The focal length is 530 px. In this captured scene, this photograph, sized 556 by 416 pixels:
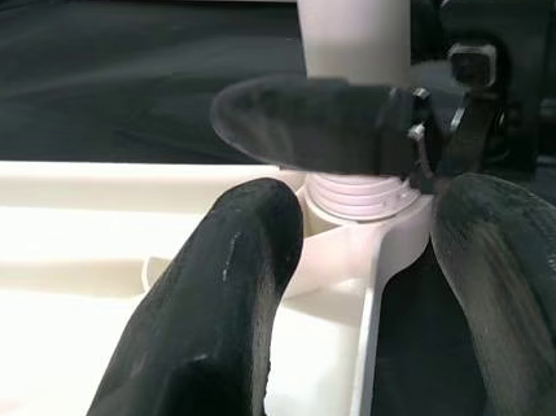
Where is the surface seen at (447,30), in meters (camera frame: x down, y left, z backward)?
(-0.048, -0.046, -0.138)

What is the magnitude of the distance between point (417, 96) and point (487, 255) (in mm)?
84

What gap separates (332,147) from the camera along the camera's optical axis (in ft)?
0.479

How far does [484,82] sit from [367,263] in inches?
3.50

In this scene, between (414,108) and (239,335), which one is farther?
(414,108)

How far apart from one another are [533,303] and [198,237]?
0.044 metres

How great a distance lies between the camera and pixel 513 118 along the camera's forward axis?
0.140 metres

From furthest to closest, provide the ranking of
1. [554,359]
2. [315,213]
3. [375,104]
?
[315,213], [375,104], [554,359]

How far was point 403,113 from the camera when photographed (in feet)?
0.463

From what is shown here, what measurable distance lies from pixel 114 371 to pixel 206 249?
1.8cm

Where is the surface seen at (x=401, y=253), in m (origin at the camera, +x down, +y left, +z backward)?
(0.017, -0.047, -0.199)

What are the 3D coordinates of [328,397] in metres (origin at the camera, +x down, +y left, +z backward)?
(0.062, -0.017, -0.179)

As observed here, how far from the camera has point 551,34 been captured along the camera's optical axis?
124 mm

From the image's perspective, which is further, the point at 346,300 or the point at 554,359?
the point at 346,300

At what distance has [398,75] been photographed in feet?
0.537

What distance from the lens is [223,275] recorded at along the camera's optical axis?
0.068m

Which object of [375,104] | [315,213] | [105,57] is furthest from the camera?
[105,57]

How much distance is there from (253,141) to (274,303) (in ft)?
0.276

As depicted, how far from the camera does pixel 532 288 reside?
6.2cm

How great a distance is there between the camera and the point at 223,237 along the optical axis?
75 millimetres

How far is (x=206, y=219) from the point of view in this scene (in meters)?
0.083

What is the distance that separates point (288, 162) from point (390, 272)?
2.81 inches
